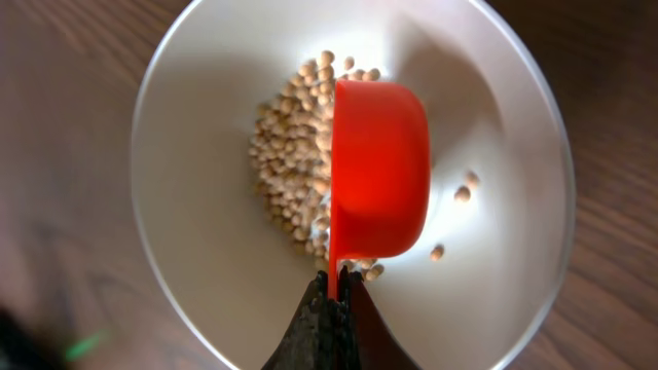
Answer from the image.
**Which of pixel (67, 278) and pixel (161, 180) is at the greater distance from the camera?**
Pixel (67, 278).

**How far does pixel (524, 353) lie from the point of view of this shot?**
Around 196 millimeters.

**Taking depth into account, what's the distance between pixel (67, 278) and pixel (172, 217)?**
Around 312 millimeters.

**Distance, pixel (524, 353) to pixel (161, 180)?**
Around 224 millimeters.

**Quick one: depth of pixel (391, 264)?**
Around 178 millimeters.

**If I drew a straight line from pixel (221, 179) to pixel (312, 201), how long would it be?**
Around 51 millimeters.

**In this picture, how far from the camera is pixel (172, 217)?**
Around 161 millimeters.

**distance from camera to pixel (312, 201)?**
Around 185 millimeters.

